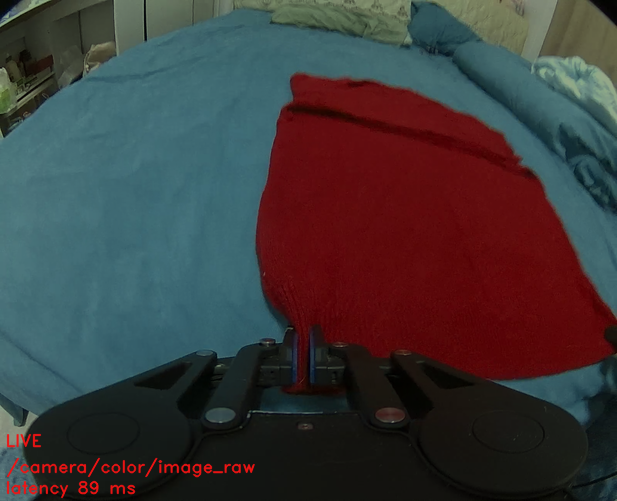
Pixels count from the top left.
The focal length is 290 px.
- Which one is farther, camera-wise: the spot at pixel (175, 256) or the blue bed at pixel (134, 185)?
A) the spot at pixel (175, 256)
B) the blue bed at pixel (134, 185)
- B
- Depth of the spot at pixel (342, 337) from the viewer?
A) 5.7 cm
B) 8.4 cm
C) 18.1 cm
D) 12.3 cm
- C
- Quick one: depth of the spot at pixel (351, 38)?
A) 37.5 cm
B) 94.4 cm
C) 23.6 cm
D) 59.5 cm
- B
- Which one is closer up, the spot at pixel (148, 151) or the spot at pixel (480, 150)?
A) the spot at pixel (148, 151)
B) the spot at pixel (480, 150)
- A
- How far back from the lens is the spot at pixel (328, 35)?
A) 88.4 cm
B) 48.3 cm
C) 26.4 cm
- A
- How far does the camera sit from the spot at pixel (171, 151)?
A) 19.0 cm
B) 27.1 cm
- B
